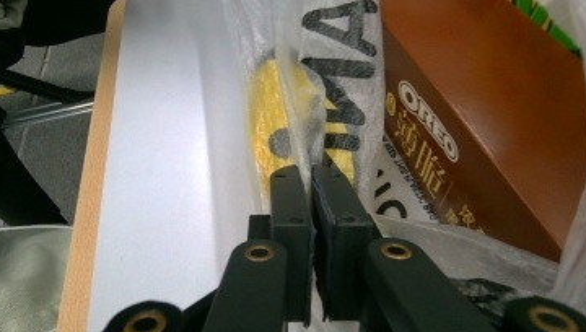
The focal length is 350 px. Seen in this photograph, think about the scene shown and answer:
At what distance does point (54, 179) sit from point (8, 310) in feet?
3.371

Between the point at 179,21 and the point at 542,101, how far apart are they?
222 millimetres

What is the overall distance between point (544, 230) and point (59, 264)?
27.8cm

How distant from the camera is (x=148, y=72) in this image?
0.221 metres

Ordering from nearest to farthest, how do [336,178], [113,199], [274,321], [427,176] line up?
1. [274,321]
2. [336,178]
3. [427,176]
4. [113,199]

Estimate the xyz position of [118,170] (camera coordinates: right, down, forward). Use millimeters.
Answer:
(-92, 2, 182)

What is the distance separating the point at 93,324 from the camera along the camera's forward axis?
0.457 feet

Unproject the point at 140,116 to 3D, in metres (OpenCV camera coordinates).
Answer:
(-0.089, -0.029, 0.201)

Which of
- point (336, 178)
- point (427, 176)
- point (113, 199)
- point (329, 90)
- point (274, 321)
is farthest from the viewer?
point (113, 199)

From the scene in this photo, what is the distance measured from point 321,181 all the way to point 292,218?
0.74 inches

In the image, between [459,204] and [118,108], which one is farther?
[118,108]

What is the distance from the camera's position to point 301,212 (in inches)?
3.17

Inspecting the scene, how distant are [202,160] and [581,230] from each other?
5.90 inches

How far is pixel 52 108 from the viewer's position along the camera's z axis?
1200 mm

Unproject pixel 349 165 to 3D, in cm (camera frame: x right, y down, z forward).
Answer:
(1.8, 0.0, 11.6)

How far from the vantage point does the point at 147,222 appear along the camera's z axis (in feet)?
0.537

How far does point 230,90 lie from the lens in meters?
0.206

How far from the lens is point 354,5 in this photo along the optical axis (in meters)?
0.133

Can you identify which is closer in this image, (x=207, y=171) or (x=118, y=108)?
(x=207, y=171)

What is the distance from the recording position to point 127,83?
0.217m

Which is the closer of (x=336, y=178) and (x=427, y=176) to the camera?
(x=336, y=178)

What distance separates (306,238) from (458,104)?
0.243ft

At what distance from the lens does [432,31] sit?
13.7cm
